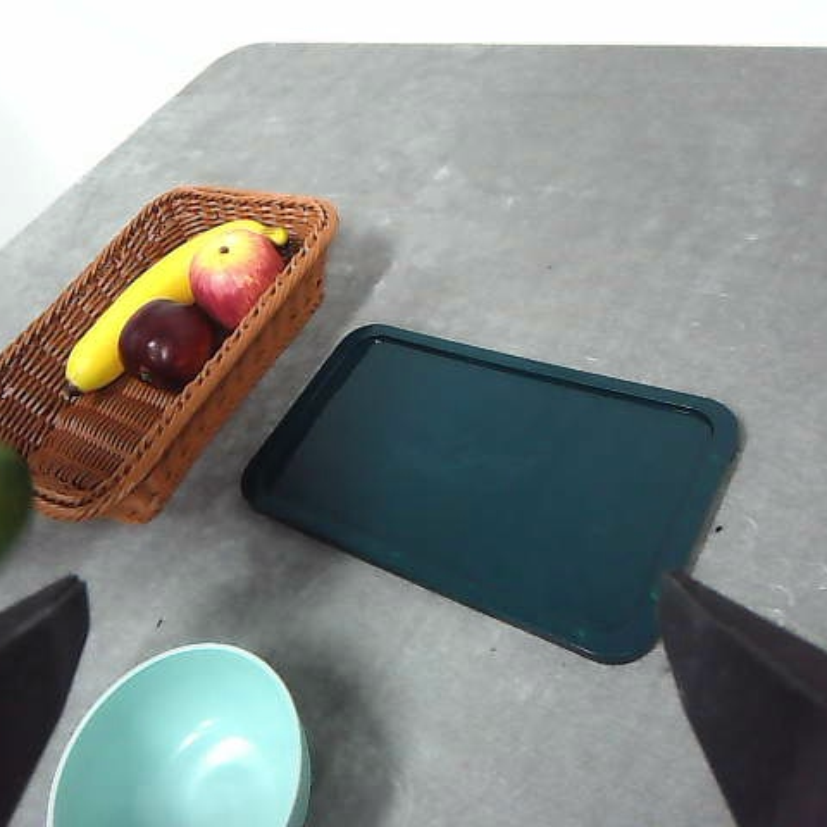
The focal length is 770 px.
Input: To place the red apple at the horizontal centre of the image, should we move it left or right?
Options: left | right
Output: right
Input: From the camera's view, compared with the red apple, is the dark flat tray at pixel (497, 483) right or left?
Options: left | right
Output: right
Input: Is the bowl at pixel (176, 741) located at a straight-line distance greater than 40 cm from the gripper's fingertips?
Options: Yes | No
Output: No
